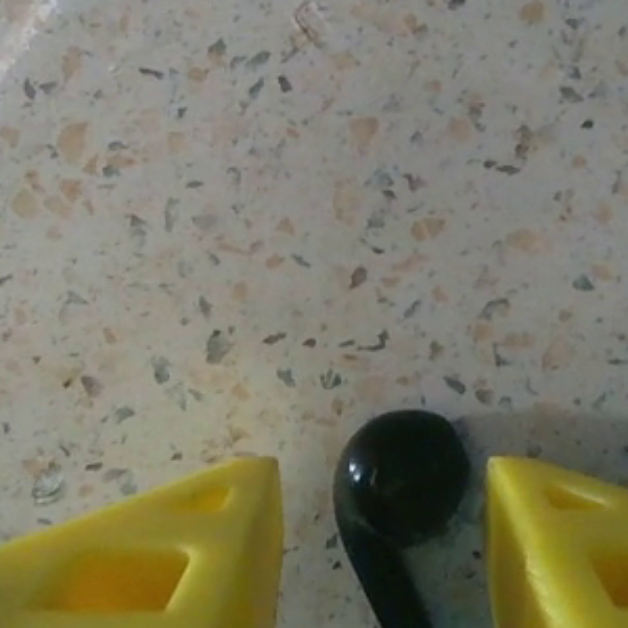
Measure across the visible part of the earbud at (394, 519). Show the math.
Physical span ≈ 2.7 cm
Edge pixels: (377, 618), (413, 412)
Span in pixels = √((413 - 377)² + (618 - 412)²) = 209 px
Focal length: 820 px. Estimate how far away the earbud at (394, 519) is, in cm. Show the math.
Depth = focal length · physical span / span in pixels = 820 · 2.7 / 209 = 10.6 cm
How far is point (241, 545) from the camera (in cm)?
7.0
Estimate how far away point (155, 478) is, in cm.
10.8
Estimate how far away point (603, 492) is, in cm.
7.9
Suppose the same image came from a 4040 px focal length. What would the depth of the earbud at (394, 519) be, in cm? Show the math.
Depth = focal length · physical span / span in pixels = 4040 · 2.7 / 209 = 52.2 cm
